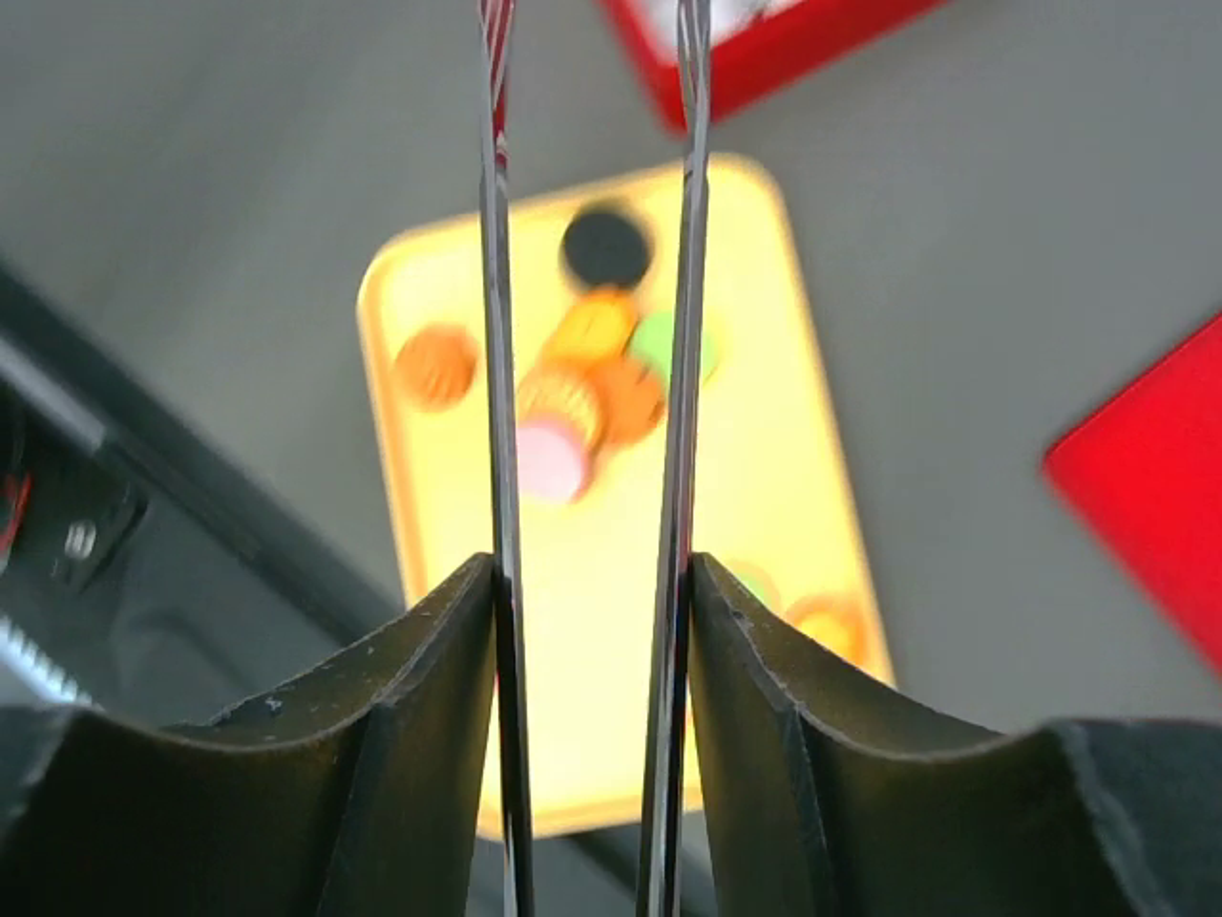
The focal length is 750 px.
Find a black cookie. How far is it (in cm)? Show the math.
Pixel: (604, 247)
Edges: (573, 218), (638, 283)
Size in pixels = sqrt((638 - 573)^2 + (283 - 218)^2) = 92 px
Physical size: about 4.8 cm
Distance = focal length * physical size / size in pixels = 750 * 4.8 / 92 = 39.1 cm
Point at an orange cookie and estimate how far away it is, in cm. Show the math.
Pixel: (434, 363)
Edges: (422, 331), (457, 401)
Size in pixels = sqrt((457 - 422)^2 + (401 - 331)^2) = 78 px
Physical size: about 4.1 cm
Distance = focal length * physical size / size in pixels = 750 * 4.1 / 78 = 39.4 cm
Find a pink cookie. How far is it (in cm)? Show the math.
Pixel: (554, 467)
Edges: (553, 421), (553, 501)
Size in pixels = 501 - 421 = 80 px
Physical size: about 3.9 cm
Distance = focal length * physical size / size in pixels = 750 * 3.9 / 80 = 36.6 cm
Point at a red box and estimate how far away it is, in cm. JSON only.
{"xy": [804, 37], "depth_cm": 35.0}
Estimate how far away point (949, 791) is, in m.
0.043
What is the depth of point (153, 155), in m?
0.426
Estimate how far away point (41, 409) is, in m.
0.420
